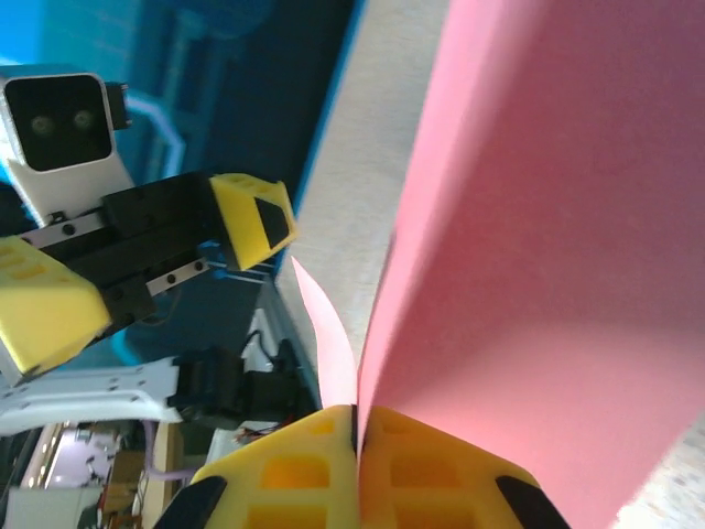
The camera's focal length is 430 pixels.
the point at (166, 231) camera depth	24.9 cm
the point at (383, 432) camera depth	7.7 cm
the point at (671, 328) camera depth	17.0 cm
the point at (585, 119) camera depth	14.9 cm
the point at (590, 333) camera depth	17.0 cm
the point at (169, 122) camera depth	68.4 cm
